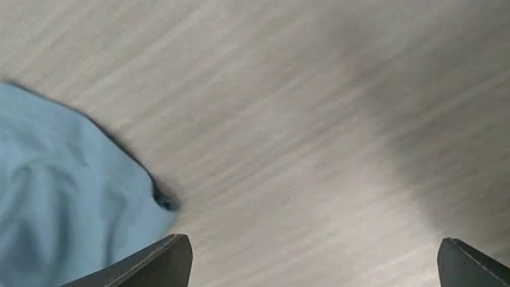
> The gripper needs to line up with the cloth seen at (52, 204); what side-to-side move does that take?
19.3 cm left
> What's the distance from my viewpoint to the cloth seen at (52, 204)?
32.9 cm
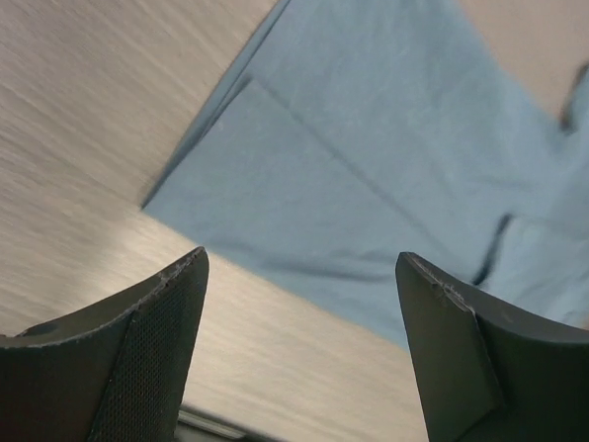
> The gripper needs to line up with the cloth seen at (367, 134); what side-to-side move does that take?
5.7 cm right
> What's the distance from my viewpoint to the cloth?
38.4 cm
